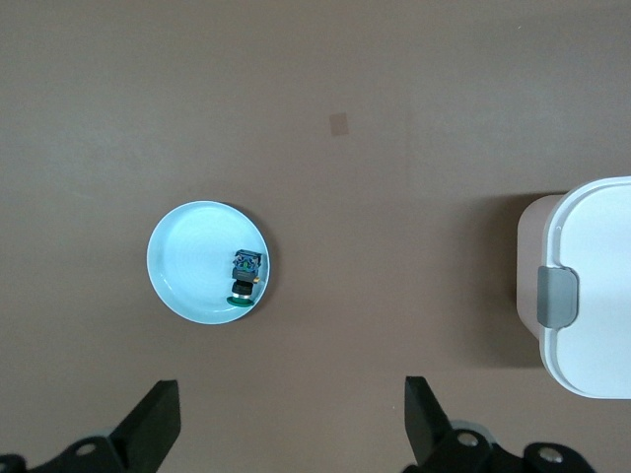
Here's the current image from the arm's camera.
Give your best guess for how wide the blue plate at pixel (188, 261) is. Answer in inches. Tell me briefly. The real-world width of the blue plate at pixel (188, 261) is close to 7.3 in.
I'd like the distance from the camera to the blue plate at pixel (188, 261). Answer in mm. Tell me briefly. In this image, the depth of the blue plate at pixel (188, 261) is roughly 577 mm.
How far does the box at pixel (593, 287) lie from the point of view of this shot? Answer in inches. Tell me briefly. From the lens, the box at pixel (593, 287) is about 15.6 in away.
